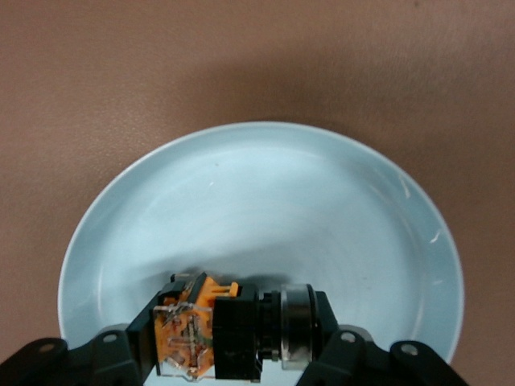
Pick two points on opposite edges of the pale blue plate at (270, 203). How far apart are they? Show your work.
True span ≈ 17.1 cm
Opposite edges: (75, 231), (454, 245)
Span in the image = √((454 − 75)² + (245 − 231)²) = 379 px
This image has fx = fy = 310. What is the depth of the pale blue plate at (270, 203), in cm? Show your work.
Distance = focal length × true span ÷ span in the image = 310 × 17.1 ÷ 379 = 14.0 cm
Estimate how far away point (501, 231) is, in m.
0.159
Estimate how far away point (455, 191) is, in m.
0.153
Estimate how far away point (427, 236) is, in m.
0.143
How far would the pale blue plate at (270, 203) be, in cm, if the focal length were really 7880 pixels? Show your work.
Distance = focal length × true span ÷ span in the image = 7880 × 17.1 ÷ 379 = 355.5 cm
